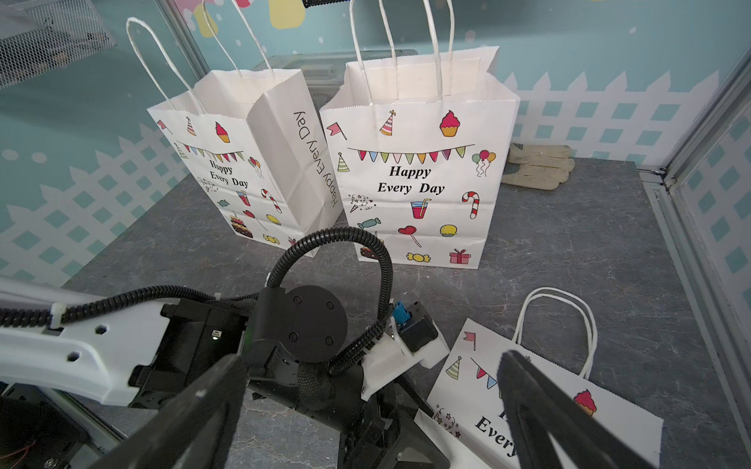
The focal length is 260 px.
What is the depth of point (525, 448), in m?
0.079
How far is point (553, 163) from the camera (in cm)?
56.0
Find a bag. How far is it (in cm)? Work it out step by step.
Pixel: (418, 147)
Edge pixels: (321, 108), (507, 152)
Apparent size = √((507 - 321)² + (152 - 108)²) = 191 px
True size ≈ 21.1 cm
Depth = focal length × true size / apparent size = 260 × 21.1 / 191 = 28.7 cm
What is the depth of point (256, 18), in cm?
66.4
